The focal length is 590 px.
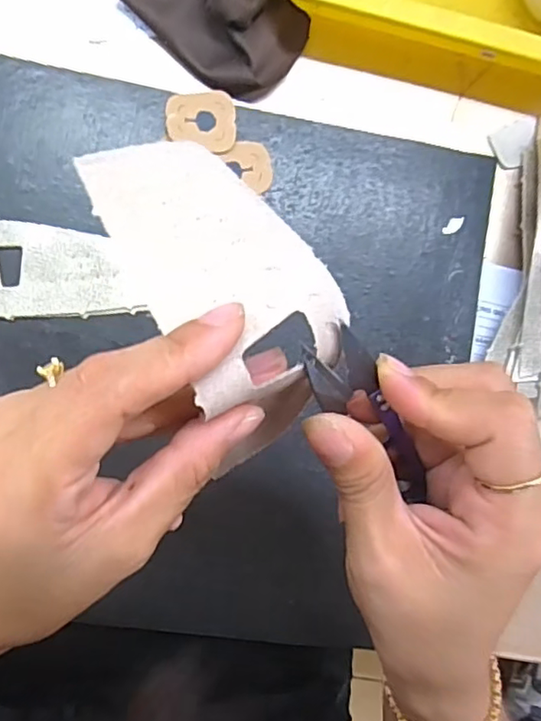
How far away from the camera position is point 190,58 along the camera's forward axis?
347 millimetres

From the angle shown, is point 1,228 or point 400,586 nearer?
point 400,586

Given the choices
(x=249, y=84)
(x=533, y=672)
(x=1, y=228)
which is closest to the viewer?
(x=1, y=228)

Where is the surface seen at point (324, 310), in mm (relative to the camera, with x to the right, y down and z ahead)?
(15, -14, 171)

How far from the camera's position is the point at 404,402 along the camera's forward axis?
18.1 cm

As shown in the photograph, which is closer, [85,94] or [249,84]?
[85,94]

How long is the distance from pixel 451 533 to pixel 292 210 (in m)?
0.219

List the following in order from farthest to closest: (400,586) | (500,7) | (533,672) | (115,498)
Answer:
(533,672)
(500,7)
(400,586)
(115,498)

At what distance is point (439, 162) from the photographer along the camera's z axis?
0.362 m

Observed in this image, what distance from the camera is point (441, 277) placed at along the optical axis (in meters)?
0.363

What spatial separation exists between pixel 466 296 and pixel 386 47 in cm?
16.2

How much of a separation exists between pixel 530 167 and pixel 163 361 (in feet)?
1.080

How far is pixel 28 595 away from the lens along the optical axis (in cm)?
15.4

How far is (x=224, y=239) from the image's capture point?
170mm

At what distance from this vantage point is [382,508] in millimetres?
190

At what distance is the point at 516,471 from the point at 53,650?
0.303 meters

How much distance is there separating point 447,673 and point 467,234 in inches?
9.86

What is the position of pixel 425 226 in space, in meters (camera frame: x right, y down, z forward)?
(0.089, -0.077, 0.361)

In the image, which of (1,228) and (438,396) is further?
(1,228)

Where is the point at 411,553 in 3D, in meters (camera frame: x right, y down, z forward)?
(0.045, 0.063, 0.191)

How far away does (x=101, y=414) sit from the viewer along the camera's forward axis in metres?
0.134

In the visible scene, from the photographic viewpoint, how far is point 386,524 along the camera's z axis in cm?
19.0

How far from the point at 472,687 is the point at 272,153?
27.8 centimetres
